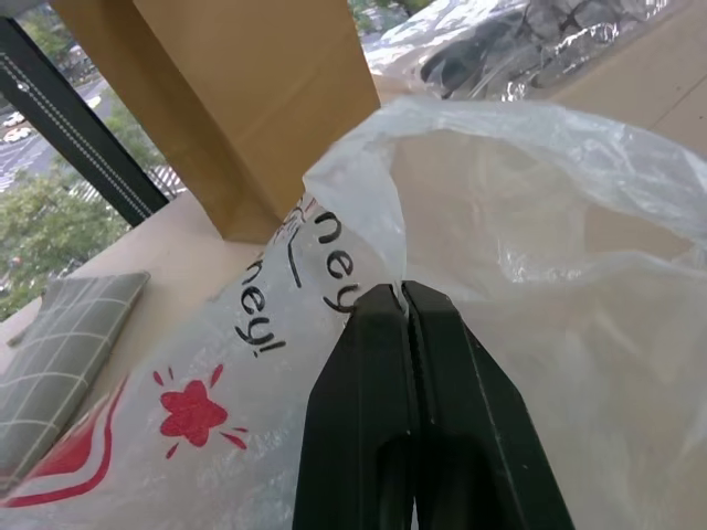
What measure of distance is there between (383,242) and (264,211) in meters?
0.27

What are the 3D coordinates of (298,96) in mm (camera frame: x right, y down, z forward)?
(-41, -127, 323)

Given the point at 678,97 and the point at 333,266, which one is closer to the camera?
the point at 333,266

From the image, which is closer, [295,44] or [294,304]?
[294,304]

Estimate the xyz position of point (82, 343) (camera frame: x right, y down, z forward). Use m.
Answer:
(-0.230, 0.066, 0.365)

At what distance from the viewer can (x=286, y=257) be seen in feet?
0.40

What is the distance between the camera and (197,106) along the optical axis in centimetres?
27.5

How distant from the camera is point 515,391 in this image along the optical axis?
6.5 centimetres

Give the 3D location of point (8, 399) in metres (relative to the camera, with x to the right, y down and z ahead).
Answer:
(-0.279, 0.108, 0.347)

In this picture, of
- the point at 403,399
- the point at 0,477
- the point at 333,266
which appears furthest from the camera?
the point at 0,477

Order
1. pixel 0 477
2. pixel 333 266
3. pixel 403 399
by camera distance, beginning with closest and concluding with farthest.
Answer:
pixel 403 399
pixel 333 266
pixel 0 477

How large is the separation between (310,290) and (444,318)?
4.9 cm

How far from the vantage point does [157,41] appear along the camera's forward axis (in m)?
0.24

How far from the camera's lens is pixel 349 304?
0.11 m

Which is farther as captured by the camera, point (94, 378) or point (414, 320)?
point (94, 378)

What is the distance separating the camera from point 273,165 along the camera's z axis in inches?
12.62

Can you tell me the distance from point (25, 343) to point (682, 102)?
586mm

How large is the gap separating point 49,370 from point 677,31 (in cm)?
60.2

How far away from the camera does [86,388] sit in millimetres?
343

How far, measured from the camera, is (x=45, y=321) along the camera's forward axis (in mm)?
406

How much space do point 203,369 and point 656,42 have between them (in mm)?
454

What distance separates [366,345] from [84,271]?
0.59 m

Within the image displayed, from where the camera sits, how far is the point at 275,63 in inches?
11.86
